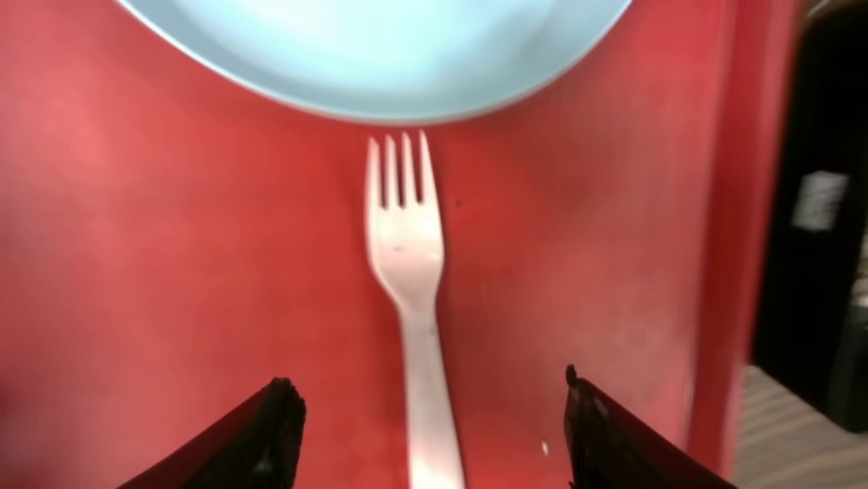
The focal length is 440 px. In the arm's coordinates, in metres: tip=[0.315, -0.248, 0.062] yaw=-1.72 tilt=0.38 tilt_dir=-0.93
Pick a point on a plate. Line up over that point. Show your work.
Plate: at (384, 61)
Going straight down, the gripper lands at: (382, 304)
Gap right in the image ≈ 0.000 m
Gap up in the image ≈ 0.081 m
Image right, in the arm's axes = (cos(yaw), sin(yaw)) = (cos(-1.72), sin(-1.72)) = (-0.149, -0.989)
Image up, in the arm's axes = (-sin(yaw), cos(yaw)) = (0.989, -0.149)
Move = gap right × image right + gap up × image up = 0.000 × (-0.149, -0.989) + 0.081 × (0.989, -0.149) = (0.080, -0.012) m
New position = tip + move = (0.315, -0.248) + (0.080, -0.012) = (0.395, -0.260) m
Length of the move = √(0.080² + (-0.012)²) = 0.081 m
Lined up to begin with (within 0.02 m)? 0.081 ≥ 0.02, so no
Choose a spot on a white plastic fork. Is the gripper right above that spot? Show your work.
White plastic fork: at (404, 235)
Going straight down, the gripper lands at: (382, 304)
Gap right in the image ≈ 0.007 m
Gap up in the image ≈ 0.026 m
Image right, in the arm's axes = (cos(yaw), sin(yaw)) = (cos(-1.72), sin(-1.72)) = (-0.149, -0.989)
Image up, in the arm's axes = (-sin(yaw), cos(yaw)) = (0.989, -0.149)
Move = gap right × image right + gap up × image up = 0.007 × (-0.149, -0.989) + 0.026 × (0.989, -0.149) = (0.025, -0.011) m
New position = tip + move = (0.315, -0.248) + (0.025, -0.011) = (0.340, -0.259) m
Length of the move = √(0.025² + (-0.011)²) = 0.027 m
Lined up (within 0.02 m)? 0.027 ≥ 0.02, so no
